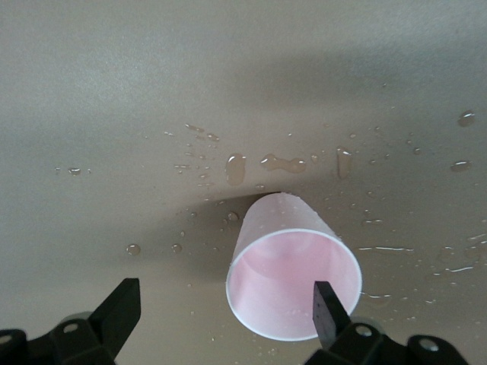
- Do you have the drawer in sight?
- No
